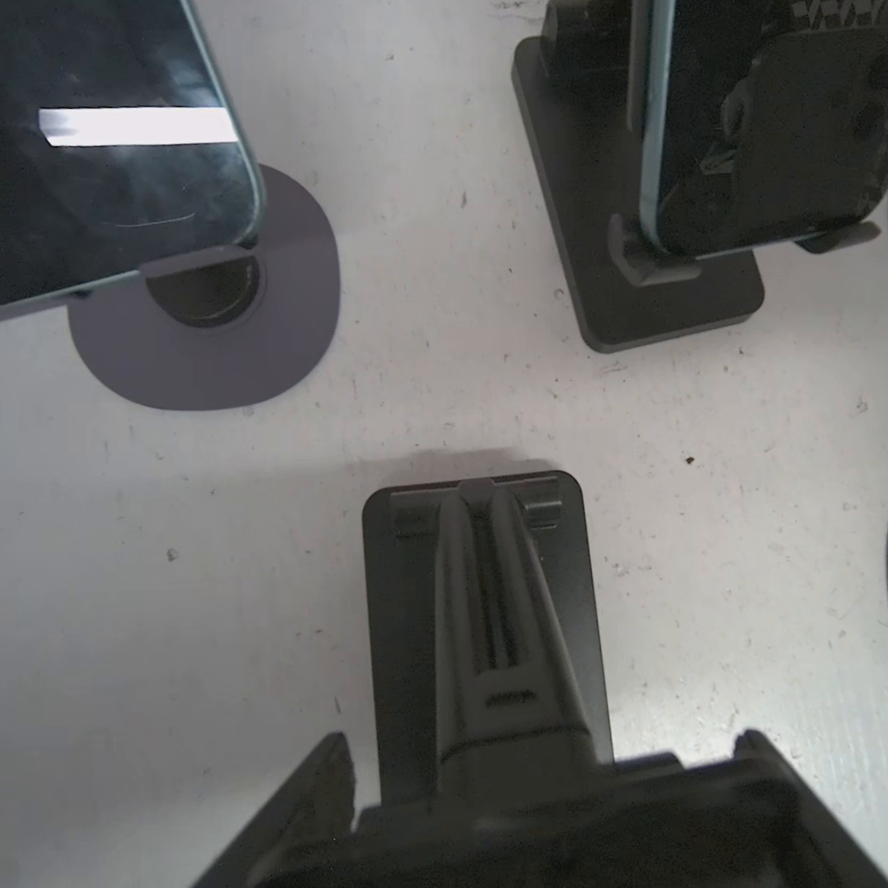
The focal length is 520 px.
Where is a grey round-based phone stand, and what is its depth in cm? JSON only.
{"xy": [178, 365], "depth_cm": 17.0}
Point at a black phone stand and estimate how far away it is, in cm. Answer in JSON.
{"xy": [670, 299], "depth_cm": 19.2}
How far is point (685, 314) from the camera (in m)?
0.193
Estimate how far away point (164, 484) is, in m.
0.164
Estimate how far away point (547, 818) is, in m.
0.065
